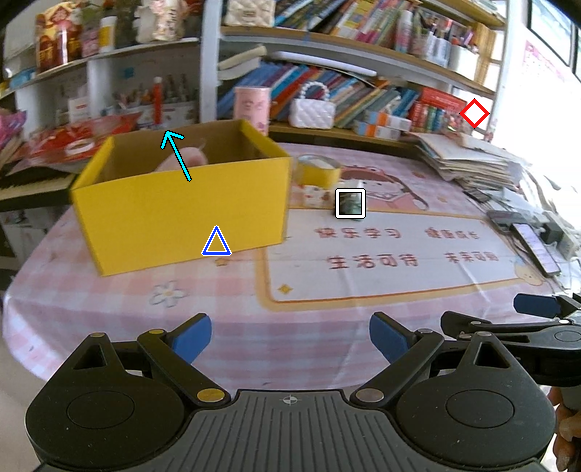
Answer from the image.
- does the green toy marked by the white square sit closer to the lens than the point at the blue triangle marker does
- no
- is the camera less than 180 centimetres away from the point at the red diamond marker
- yes
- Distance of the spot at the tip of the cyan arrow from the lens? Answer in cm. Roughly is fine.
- 38 centimetres
